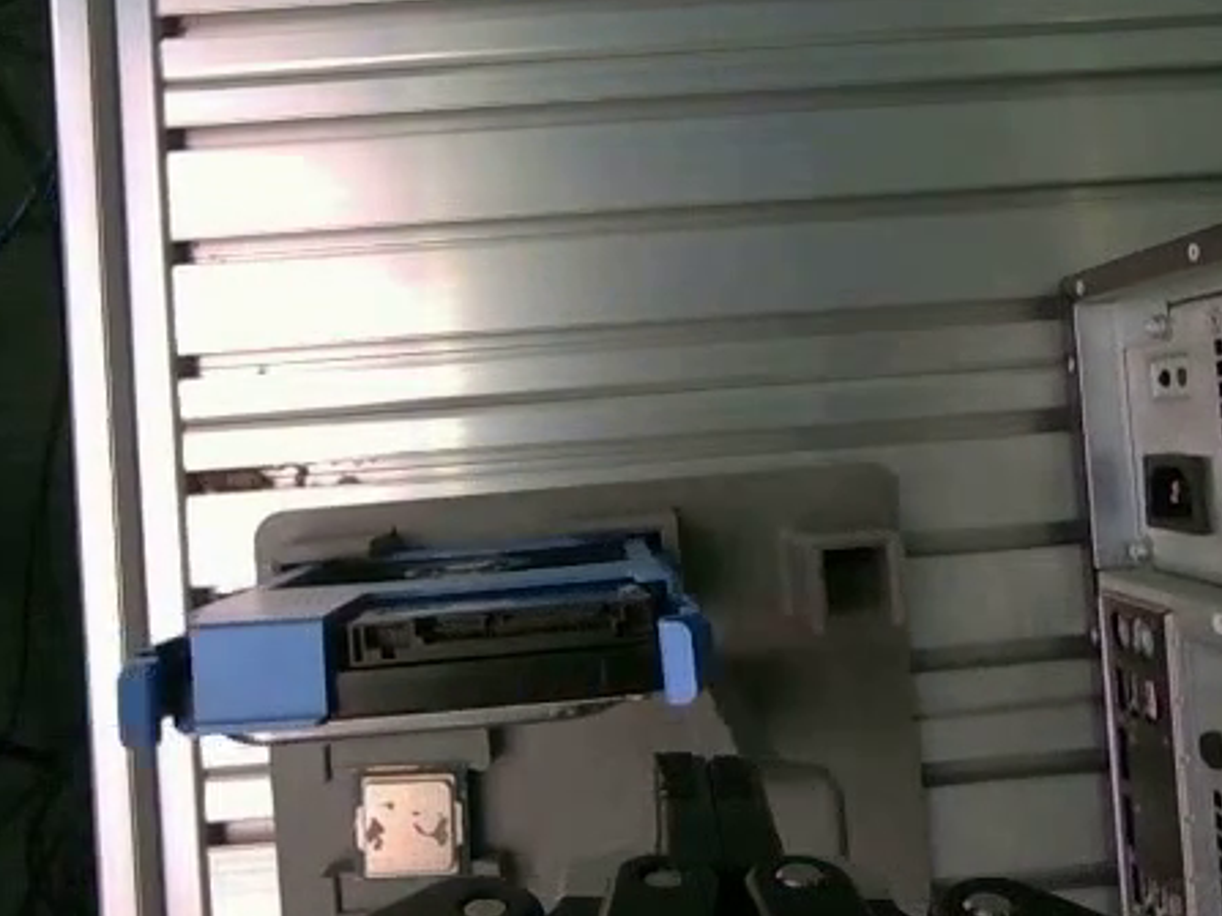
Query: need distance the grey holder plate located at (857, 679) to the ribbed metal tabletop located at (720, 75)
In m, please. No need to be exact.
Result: I'd say 0.22 metres.
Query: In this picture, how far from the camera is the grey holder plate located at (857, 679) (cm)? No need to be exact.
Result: The grey holder plate located at (857, 679) sits about 37 centimetres away.
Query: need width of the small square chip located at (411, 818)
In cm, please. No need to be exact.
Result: The small square chip located at (411, 818): about 3 centimetres.
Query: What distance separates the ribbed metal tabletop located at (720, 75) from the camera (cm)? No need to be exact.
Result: 38 centimetres, roughly.
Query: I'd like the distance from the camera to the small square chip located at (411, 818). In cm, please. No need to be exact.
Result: I'd say 35 centimetres.
